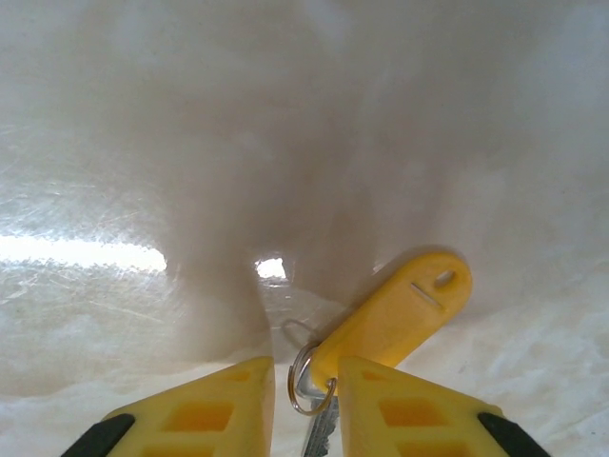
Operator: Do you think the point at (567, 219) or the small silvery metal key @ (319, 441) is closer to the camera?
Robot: The point at (567, 219).
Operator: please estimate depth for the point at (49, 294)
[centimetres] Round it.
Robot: Approx. 8 centimetres.
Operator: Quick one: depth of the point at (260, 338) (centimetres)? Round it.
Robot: Approx. 9 centimetres.
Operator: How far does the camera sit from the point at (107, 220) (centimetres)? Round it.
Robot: Approx. 7 centimetres.
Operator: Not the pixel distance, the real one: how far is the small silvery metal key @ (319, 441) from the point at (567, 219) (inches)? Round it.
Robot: Approx. 4 inches.
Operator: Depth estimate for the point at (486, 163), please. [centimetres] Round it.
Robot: Approx. 8 centimetres.
